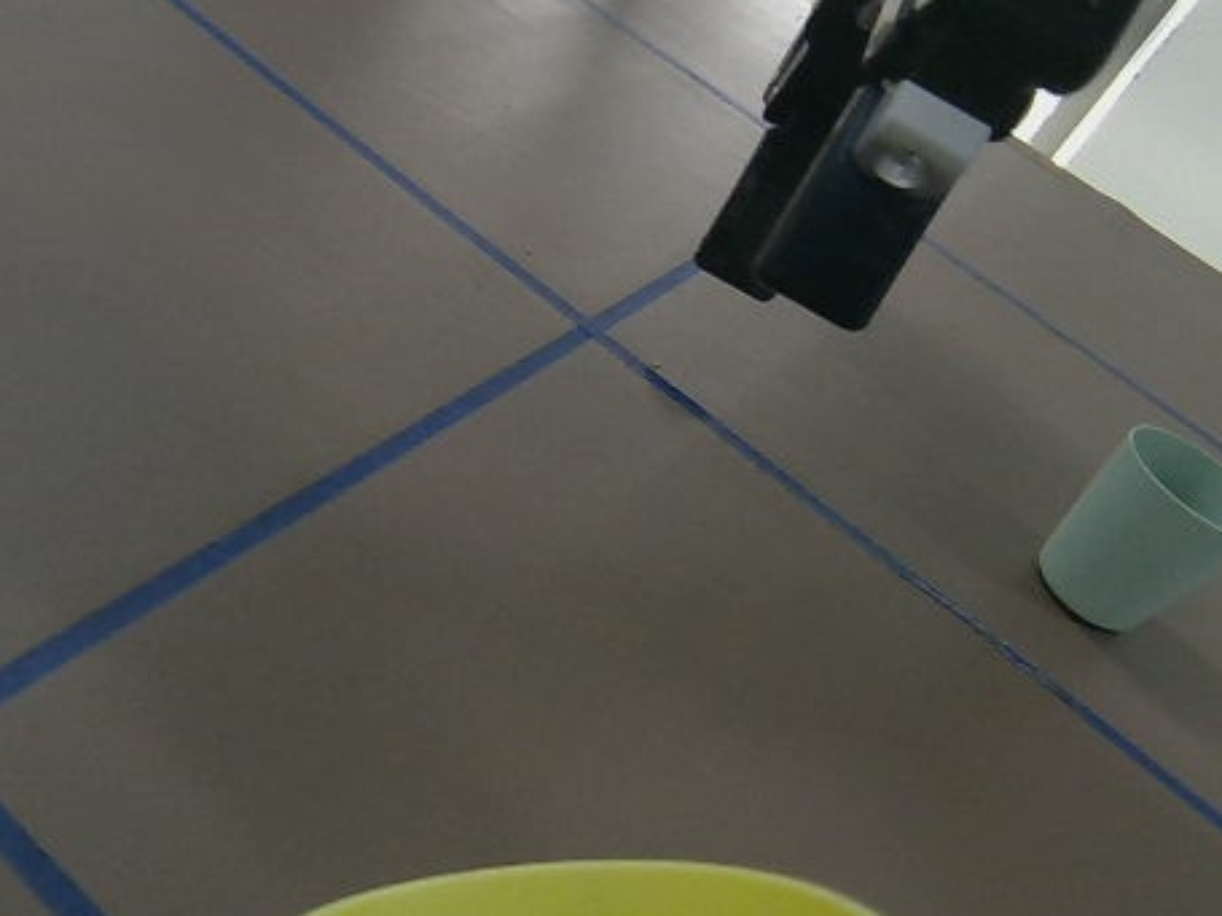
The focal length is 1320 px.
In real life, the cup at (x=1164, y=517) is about 9.8 cm long.
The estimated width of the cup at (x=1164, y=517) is 6.6 cm.
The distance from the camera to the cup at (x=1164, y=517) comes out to 60.1 cm.
